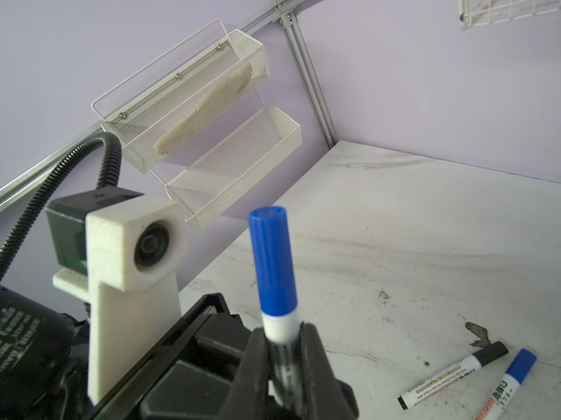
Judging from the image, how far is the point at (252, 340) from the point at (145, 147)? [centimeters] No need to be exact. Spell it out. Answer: forty-three centimetres
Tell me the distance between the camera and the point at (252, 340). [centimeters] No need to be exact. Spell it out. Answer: eight centimetres
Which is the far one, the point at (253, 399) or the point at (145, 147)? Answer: the point at (145, 147)
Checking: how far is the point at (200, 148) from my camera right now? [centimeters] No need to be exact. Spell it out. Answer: fifty-nine centimetres
